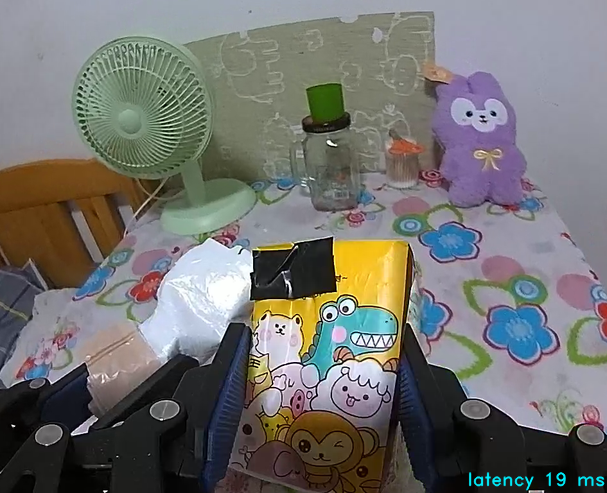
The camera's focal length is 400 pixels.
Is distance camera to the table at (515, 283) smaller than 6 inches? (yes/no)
no
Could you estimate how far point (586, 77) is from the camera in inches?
20.8
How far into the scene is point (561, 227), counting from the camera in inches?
18.5
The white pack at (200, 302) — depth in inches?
5.8
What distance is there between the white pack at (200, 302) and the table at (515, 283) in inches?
15.0
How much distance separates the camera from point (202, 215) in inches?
24.7
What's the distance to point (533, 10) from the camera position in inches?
19.3
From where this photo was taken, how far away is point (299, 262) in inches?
4.7
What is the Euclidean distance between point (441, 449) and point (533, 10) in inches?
27.6
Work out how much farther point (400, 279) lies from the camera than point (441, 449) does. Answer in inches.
1.4
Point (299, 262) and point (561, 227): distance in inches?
19.9
